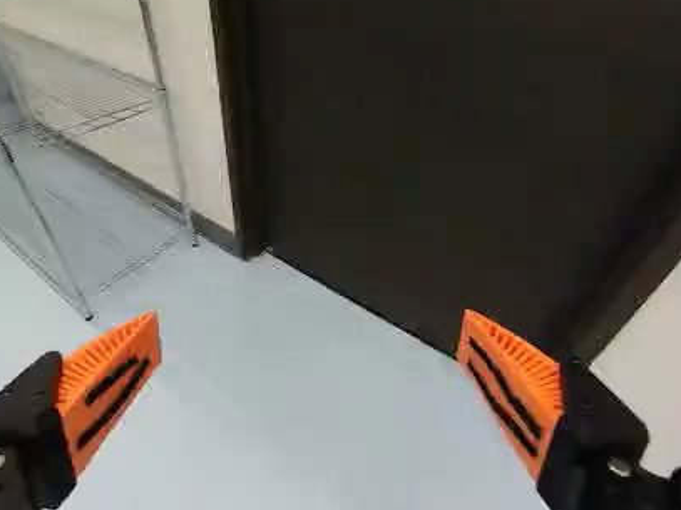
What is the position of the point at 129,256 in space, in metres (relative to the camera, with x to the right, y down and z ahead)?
(-0.736, 0.007, 1.321)

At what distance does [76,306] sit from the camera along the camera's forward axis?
115.3 centimetres

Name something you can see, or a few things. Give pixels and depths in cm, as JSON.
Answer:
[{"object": "door", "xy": [419, 66], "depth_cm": 75.7}, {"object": "floor", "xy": [270, 485], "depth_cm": 88.0}]

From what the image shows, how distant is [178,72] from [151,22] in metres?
0.134

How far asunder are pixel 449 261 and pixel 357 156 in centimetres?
33.0

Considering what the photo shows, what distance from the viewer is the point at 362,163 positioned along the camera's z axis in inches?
37.50

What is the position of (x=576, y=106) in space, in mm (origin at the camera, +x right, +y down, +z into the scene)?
(373, -239, 659)

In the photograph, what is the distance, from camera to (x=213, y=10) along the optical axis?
82.2 cm

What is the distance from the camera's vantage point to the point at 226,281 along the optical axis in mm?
1284

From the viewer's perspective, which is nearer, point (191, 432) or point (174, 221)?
point (191, 432)

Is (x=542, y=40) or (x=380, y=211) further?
(x=380, y=211)

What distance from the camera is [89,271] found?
4.129 ft

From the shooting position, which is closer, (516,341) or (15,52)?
(516,341)

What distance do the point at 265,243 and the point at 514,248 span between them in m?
0.797

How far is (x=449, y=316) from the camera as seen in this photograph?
3.462ft

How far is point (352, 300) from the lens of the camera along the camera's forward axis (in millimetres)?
1254

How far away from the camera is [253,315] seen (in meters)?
1.196

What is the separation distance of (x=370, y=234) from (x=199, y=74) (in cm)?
62.3
